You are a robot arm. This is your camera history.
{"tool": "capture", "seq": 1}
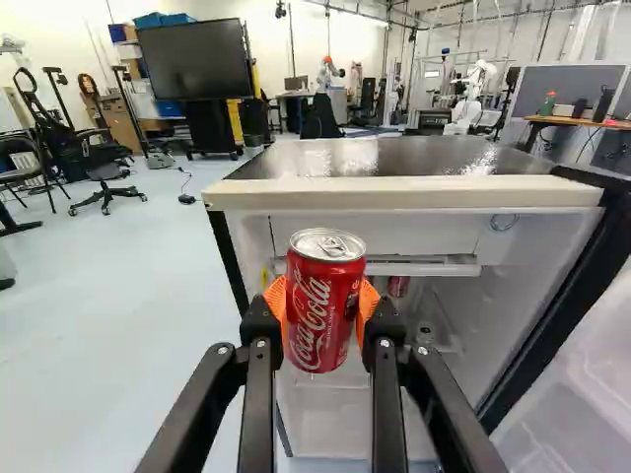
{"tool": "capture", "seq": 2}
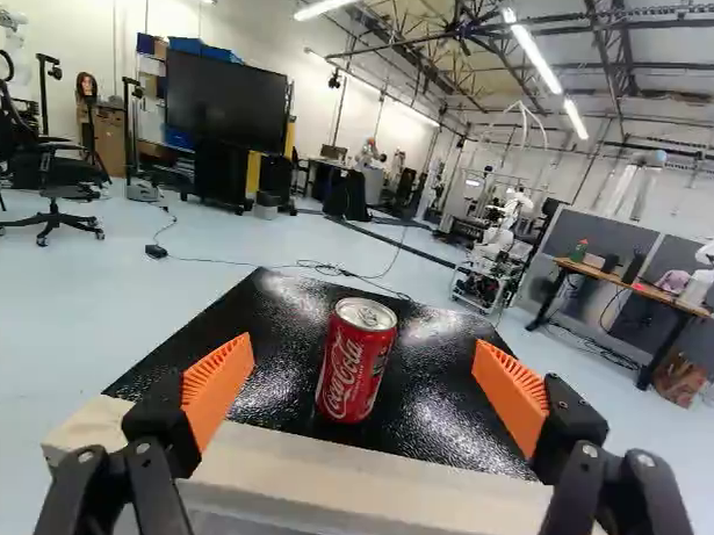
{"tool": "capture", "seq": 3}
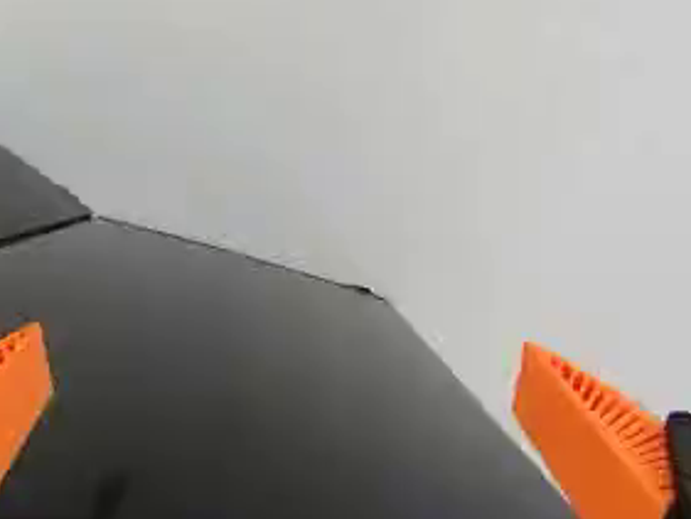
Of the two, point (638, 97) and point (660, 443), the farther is point (638, 97).
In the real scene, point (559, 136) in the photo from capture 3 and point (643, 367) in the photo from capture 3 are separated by 0.4m, point to point.
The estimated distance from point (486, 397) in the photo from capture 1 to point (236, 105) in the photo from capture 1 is 5.4m.
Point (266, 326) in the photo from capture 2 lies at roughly 0.4m from the camera.
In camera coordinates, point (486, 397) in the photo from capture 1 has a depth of 0.4m.
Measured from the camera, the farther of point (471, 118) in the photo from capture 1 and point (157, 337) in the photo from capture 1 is point (471, 118) in the photo from capture 1.
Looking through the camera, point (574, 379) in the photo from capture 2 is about 2.0m away.
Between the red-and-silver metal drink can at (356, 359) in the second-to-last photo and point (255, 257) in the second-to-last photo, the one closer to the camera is the red-and-silver metal drink can at (356, 359) in the second-to-last photo.
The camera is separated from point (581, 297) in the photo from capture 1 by 0.3m.
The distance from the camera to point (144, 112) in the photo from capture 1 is 4.4m.
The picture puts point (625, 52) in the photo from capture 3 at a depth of 1.0m.
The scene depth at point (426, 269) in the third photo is 1.0m.
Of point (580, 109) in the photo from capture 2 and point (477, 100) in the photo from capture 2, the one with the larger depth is point (477, 100) in the photo from capture 2.
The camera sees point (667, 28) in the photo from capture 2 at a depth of 4.0m.
